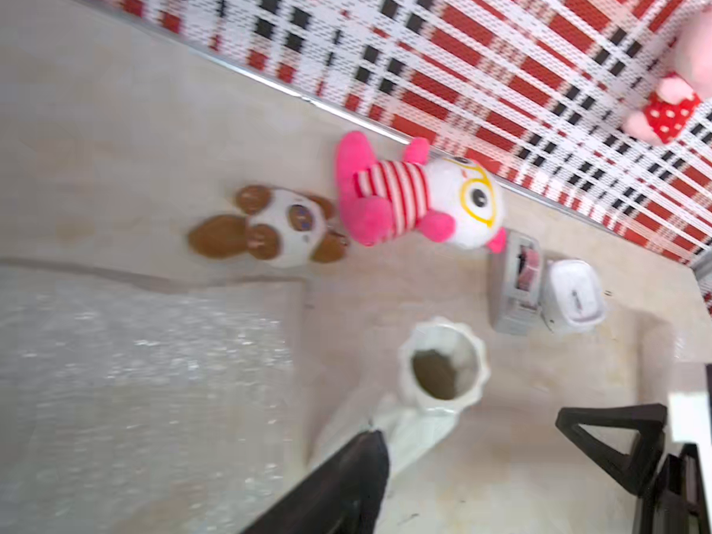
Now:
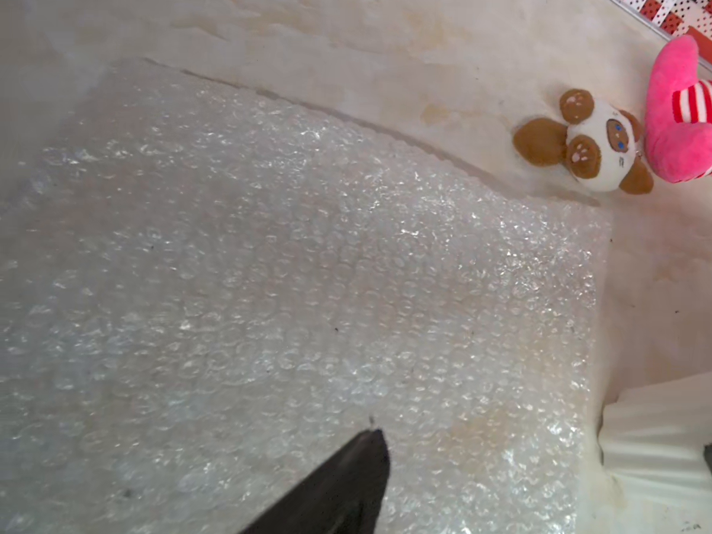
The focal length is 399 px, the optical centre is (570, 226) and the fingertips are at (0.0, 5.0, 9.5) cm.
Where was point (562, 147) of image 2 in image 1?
[242, 237]
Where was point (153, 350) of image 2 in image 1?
out of view
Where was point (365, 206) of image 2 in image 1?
out of view
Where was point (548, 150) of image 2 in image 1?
[228, 242]
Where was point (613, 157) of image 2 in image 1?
[297, 237]
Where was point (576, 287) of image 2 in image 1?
[266, 355]
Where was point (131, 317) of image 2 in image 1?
out of view
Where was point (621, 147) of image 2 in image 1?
[305, 226]
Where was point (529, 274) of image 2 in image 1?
[208, 357]
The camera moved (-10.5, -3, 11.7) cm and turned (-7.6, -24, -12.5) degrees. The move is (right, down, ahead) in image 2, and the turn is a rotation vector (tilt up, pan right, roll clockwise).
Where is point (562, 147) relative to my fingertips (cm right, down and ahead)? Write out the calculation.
Same point in image 1: (242, 237)
Lens distortion: small
Without the rotation = (242, 237) rotated by (7.6, 24, 12.5) degrees = (466, 145)
Shift in x = 466 − 562 = -96 px
Pixels from centre = 466 − 570 = -104 px
Depth = (focal length × move right − pixels from centre × move ahead) ÷ shift = (399 × (-10.5) − (-104) × 11.7) ÷ (-96) = (-4189.5 − (-1216.8)) ÷ (-96) = -2972.7 ÷ (-96) = 31.0 cm
Right of the camera ≈ -0.6 cm
Down from the camera ≈ -5.7 cm
Offset = (right, down, depth) − fingertips = (-0.6, -5.7, 31.0) − (0.0, 5.0, 9.5) = (-0.6, -10.7, 21.5) cm
Between the fingers? no
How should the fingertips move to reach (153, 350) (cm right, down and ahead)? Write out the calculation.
Same point in image 1: out of view, so can't triangulate
Depth by eye ≈ 18.9 cm
Right of the camera ≈ -19.9 cm
Down from the camera ≈ 5.5 cm
Offset = (right, down, depth) − fingertips = (-19.9, 5.5, 18.9) − (0.0, 5.0, 9.5) = (-19.9, 0.5, 9.4) cm
Between the fingers? no
